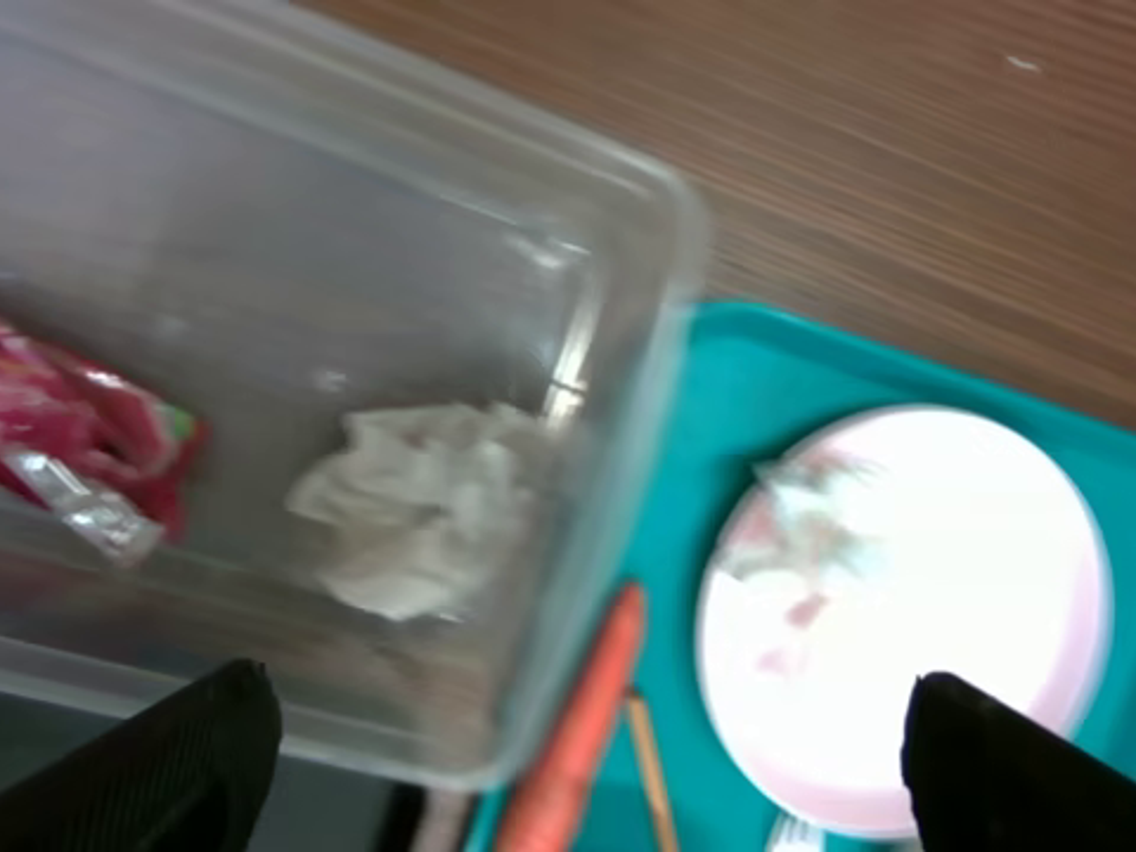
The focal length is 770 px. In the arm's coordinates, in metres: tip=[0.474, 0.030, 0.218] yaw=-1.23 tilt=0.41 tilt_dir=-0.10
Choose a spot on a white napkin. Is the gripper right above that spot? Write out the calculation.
White napkin: pixel (420, 495)
Where the gripper would land: (500, 481)
Gap right in the picture: about -0.028 m
Gap up in the picture: about -0.005 m
Picture right, in the arm's axes = (cos(yaw), sin(yaw)) = (cos(-1.23), sin(-1.23)) = (0.334, -0.942)
Picture up, in the arm's axes = (-sin(yaw), cos(yaw)) = (0.942, 0.334)
Move = gap right * picture right + gap up * picture up = -0.028 * (0.334, -0.942) + (-0.005) * (0.942, 0.334) = (-0.014, 0.025) m
Target = tip + move = (0.474, 0.030) + (-0.014, 0.025) = (0.460, 0.055) m
Distance to move = sqrt((-0.014)^2 + 0.025^2) = 0.029 m
Lined up (within 0.02 m)? 0.029 >= 0.02, so no
